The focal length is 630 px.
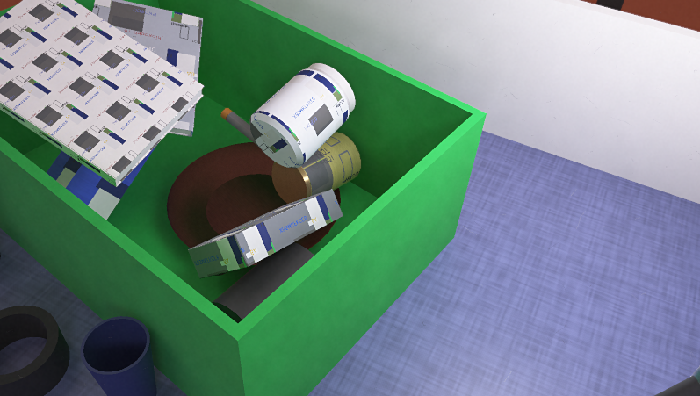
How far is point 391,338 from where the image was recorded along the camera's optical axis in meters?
0.768

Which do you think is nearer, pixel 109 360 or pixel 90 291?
pixel 109 360

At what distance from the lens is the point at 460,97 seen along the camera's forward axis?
3.416 feet

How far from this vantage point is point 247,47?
93.6cm

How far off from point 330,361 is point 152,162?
443 mm

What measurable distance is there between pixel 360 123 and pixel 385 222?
26.0cm

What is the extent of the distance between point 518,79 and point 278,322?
60.6 centimetres

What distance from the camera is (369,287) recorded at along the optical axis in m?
0.700

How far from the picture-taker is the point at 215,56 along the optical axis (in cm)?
100.1

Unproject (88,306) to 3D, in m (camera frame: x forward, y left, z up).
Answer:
(0.774, 0.322, -0.133)

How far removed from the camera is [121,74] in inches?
29.55

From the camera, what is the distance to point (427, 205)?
2.368 feet

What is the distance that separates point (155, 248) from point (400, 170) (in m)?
0.349

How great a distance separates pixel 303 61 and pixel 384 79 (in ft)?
0.459

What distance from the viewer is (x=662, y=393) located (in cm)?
40.5

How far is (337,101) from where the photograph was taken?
78.1 cm

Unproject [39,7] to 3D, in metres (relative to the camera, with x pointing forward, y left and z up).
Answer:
(0.761, 0.378, 0.231)

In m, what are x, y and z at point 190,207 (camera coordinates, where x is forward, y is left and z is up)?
(0.883, 0.225, -0.014)

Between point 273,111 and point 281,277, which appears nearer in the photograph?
point 281,277

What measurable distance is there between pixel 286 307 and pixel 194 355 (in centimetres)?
12.0
